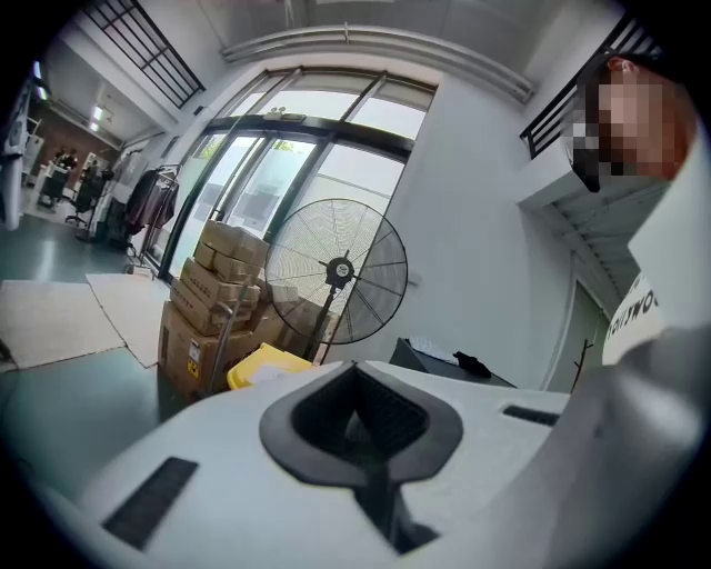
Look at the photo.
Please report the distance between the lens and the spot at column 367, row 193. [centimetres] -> 156.8 centimetres from the camera.
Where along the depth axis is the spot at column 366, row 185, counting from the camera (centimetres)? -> 157.9 centimetres.
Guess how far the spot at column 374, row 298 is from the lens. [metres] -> About 0.931 metres.
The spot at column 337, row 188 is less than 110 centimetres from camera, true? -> no
